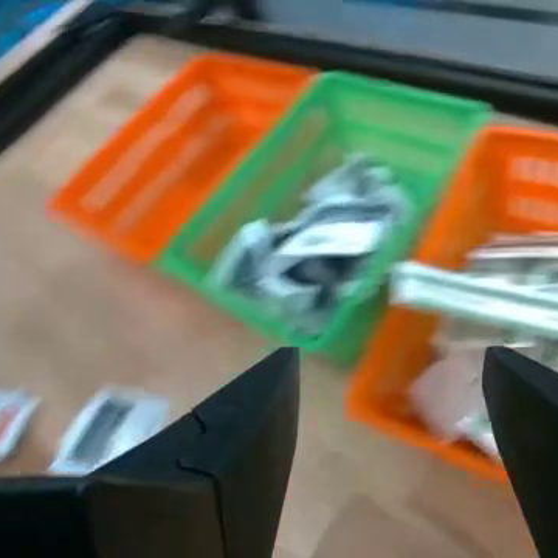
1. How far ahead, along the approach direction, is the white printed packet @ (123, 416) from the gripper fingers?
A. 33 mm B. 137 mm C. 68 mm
B
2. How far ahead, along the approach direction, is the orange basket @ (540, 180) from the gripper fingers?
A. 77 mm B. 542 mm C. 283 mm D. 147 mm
D
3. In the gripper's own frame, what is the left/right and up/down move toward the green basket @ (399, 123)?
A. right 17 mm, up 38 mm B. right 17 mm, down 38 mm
A
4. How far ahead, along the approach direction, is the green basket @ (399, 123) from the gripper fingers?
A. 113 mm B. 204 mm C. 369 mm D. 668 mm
B
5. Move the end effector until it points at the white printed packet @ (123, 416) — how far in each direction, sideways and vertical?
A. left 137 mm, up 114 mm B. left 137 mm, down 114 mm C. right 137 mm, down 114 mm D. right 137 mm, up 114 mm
B
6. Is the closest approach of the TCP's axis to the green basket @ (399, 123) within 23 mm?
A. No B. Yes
A
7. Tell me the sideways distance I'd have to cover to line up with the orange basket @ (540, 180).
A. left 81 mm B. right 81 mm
B
